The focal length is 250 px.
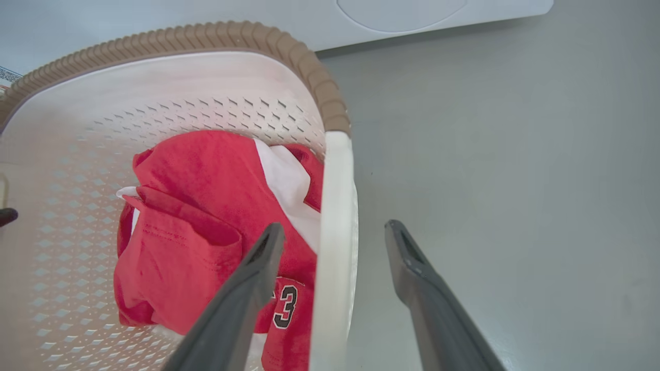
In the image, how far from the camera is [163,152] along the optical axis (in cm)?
20.1

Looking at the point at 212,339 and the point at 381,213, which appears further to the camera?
the point at 381,213

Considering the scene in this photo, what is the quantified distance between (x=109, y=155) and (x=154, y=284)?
0.13m

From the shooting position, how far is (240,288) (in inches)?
3.01

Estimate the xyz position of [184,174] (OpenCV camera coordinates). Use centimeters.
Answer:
(-11.9, -2.5, 20.5)

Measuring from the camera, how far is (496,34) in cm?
21.9

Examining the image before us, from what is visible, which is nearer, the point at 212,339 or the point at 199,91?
the point at 212,339

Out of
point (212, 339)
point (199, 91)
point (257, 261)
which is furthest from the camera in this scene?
point (199, 91)

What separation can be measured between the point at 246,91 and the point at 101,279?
0.25 meters

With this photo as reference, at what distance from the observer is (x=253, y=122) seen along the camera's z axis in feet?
0.62

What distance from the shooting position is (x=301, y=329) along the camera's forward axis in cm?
18.1

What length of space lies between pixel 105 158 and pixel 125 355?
0.611 feet

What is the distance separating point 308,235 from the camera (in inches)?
7.41

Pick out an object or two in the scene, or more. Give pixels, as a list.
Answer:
- white appliance [412,10]

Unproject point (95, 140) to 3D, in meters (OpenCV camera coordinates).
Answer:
(-0.208, -0.057, 0.216)

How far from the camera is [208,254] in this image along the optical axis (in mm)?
176

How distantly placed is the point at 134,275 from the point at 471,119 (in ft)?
1.02

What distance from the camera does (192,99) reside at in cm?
17.1
